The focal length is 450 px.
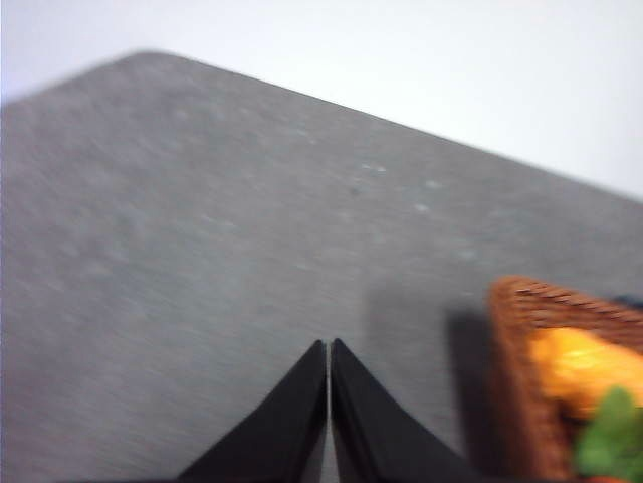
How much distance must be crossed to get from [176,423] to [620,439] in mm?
217

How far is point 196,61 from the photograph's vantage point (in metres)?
0.713

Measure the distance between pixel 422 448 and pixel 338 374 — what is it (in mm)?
33

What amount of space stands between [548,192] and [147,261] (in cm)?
57.2

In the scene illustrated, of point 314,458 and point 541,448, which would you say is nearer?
point 314,458

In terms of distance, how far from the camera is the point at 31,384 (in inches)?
8.61

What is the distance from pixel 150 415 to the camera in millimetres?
224

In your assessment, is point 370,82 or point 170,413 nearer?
point 170,413

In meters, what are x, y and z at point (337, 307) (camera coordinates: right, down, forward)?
(0.002, 0.048, 0.329)

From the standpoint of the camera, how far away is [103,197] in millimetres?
356

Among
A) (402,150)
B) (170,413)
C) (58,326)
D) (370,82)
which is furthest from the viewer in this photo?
(370,82)

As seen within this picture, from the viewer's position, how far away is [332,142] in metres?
0.590

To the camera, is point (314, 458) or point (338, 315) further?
point (338, 315)

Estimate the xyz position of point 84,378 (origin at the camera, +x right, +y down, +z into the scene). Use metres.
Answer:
(-0.125, 0.069, 0.229)

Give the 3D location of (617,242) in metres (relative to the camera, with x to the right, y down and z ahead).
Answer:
(0.362, 0.001, 0.587)

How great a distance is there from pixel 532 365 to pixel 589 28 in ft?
1.998

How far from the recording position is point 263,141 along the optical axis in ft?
1.741

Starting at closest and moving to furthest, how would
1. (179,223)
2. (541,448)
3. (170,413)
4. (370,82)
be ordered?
(541,448) → (170,413) → (179,223) → (370,82)

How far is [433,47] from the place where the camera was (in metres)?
0.675

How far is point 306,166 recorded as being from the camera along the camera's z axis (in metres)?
0.508

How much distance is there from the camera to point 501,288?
28.7cm

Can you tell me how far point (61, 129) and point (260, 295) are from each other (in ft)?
0.873

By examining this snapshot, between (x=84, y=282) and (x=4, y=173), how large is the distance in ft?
0.452
